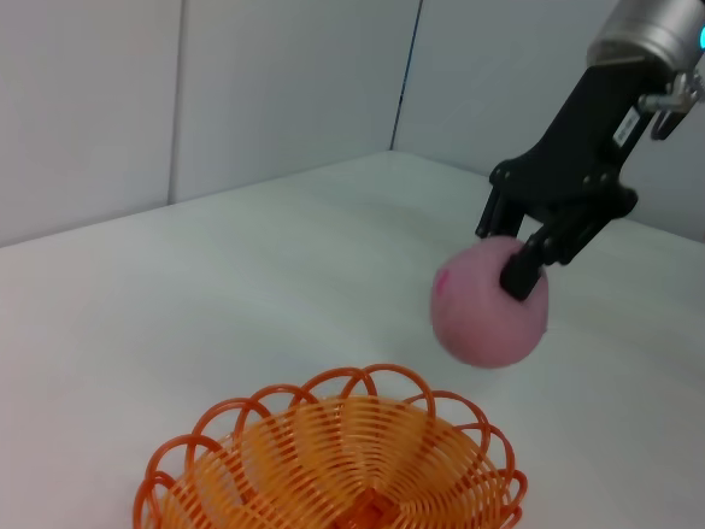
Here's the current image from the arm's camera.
**From this vantage point, how far off is the point at (209, 366)?**
approx. 41.0 centimeters

**Tell me the distance between the camera and the point at (433, 381).**
approx. 43.5 centimeters

**Quick check: how far is the point at (263, 452) from the point at (42, 466)?**
approx. 9.6 centimeters

